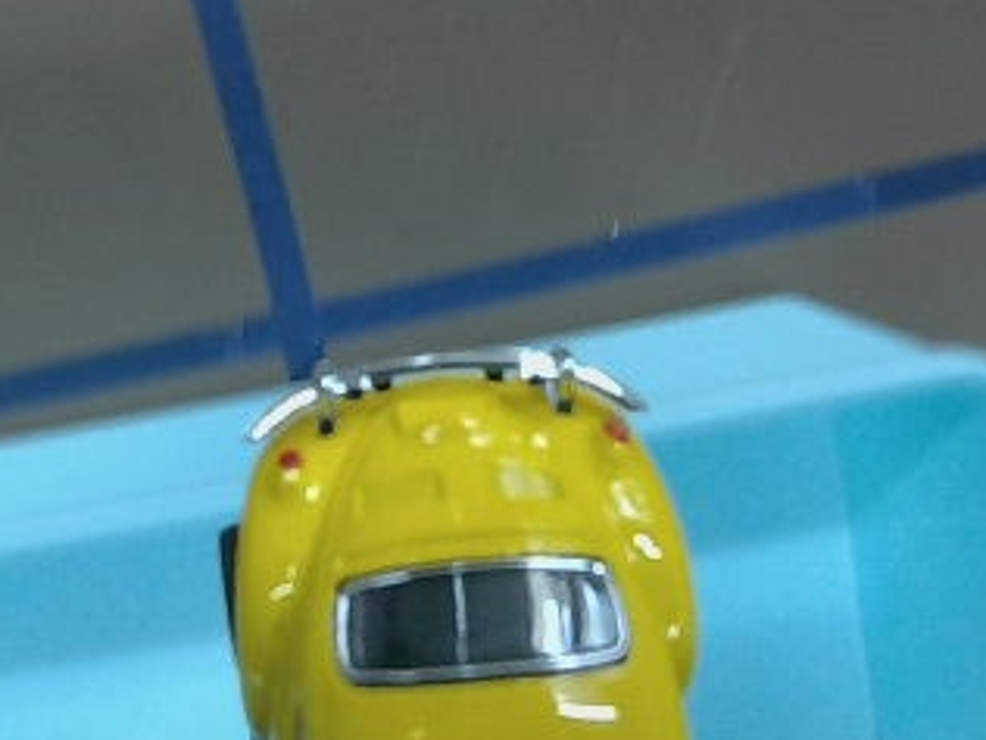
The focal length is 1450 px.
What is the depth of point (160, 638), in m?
0.363
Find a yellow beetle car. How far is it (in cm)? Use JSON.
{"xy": [466, 610], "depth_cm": 13.2}
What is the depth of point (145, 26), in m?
0.331
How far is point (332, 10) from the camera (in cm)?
32.9
